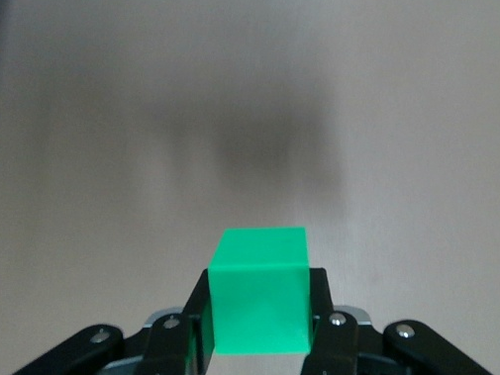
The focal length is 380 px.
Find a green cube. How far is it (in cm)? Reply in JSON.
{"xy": [259, 266], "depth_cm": 13.4}
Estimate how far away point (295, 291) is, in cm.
13.2
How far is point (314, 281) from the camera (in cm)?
14.4
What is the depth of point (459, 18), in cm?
28.5
